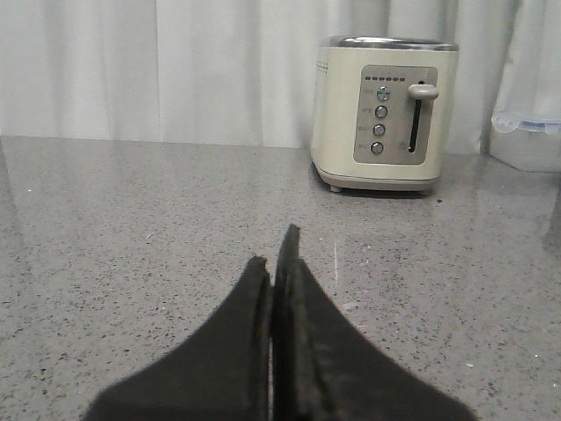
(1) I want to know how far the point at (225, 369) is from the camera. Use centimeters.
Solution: 6.3cm
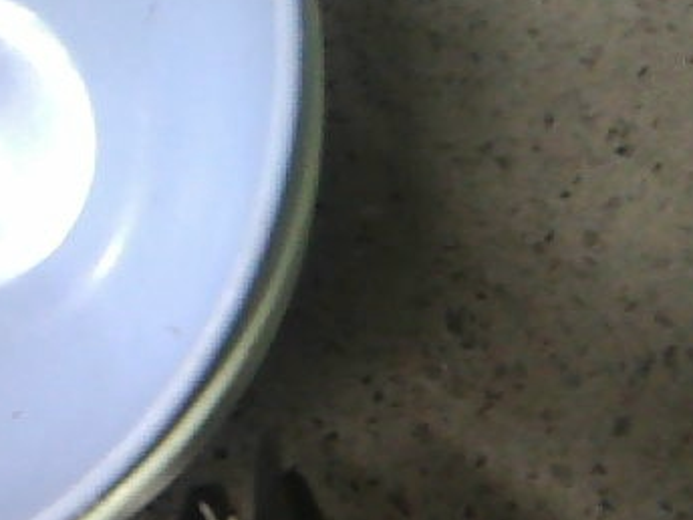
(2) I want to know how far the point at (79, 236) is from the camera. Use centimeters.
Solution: 15.9cm
